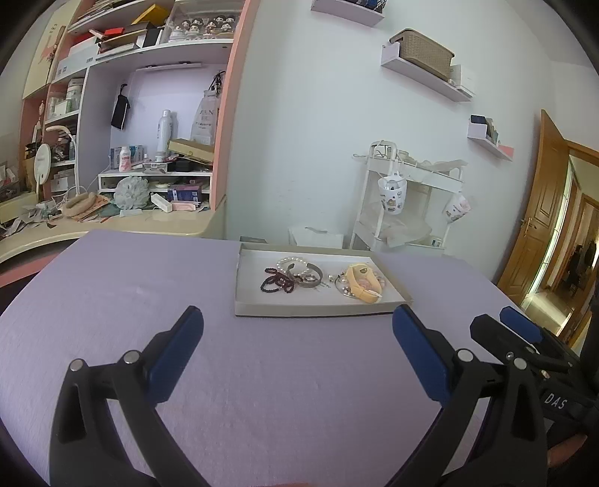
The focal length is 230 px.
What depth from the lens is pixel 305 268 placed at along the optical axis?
0.457 m

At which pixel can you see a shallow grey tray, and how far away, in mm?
[311, 309], 322 mm

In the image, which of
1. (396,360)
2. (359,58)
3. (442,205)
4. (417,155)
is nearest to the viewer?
(396,360)

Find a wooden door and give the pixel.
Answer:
(543, 225)

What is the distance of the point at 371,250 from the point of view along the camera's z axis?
851 mm

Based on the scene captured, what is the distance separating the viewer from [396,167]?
2.310ft

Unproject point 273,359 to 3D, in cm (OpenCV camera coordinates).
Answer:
(-3.0, 13.8, 25.3)

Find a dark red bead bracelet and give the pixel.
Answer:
[275, 285]

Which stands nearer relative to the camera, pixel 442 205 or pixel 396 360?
pixel 396 360

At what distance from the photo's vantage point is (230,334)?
275 millimetres

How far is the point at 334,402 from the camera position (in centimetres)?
20.7

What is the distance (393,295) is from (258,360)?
281 mm

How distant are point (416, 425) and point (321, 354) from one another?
0.511 feet

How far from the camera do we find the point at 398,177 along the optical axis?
69.7cm

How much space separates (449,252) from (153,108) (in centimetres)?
182.9

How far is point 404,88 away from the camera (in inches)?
32.72

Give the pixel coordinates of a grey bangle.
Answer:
(303, 271)

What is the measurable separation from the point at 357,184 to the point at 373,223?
0.822 ft

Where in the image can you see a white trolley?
(408,202)

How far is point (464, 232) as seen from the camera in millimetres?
1255

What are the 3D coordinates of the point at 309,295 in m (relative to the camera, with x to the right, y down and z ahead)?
(0.018, 0.085, 0.385)

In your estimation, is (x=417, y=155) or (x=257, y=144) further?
(x=417, y=155)

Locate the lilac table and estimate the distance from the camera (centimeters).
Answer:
[112,285], 29.3 centimeters
